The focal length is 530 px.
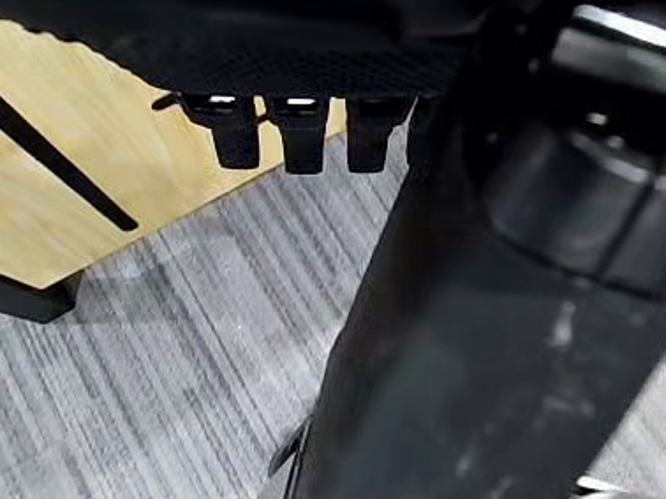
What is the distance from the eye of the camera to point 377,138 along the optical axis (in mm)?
146

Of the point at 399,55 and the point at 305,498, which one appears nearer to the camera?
the point at 399,55

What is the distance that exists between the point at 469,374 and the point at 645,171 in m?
0.029

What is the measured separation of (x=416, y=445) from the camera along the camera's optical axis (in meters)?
0.070

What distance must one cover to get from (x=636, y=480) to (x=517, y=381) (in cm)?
65.9

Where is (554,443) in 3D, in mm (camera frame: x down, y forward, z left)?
(24, 66, -27)

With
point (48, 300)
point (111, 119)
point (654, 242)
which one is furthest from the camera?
point (48, 300)

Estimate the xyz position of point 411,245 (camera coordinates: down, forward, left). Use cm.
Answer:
(0.0, 6.5, -1.0)

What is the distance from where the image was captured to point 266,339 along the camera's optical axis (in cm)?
63.1

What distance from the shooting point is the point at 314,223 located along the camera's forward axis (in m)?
0.663

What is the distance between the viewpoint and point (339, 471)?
0.081 metres

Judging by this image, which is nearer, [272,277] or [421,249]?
[421,249]

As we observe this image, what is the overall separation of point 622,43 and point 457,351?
3.7cm

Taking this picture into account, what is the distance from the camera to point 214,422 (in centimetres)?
61.0

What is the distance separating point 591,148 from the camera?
49 mm

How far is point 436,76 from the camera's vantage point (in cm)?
7.1

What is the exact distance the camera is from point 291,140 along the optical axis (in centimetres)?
15.2

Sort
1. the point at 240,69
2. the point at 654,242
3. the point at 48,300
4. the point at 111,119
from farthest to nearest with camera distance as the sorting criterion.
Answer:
the point at 48,300 → the point at 111,119 → the point at 240,69 → the point at 654,242

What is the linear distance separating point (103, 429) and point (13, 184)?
321mm

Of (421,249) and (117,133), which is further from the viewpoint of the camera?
(117,133)

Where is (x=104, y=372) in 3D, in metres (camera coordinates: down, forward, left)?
(0.142, 0.625, 0.262)

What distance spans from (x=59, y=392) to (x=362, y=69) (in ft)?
2.171
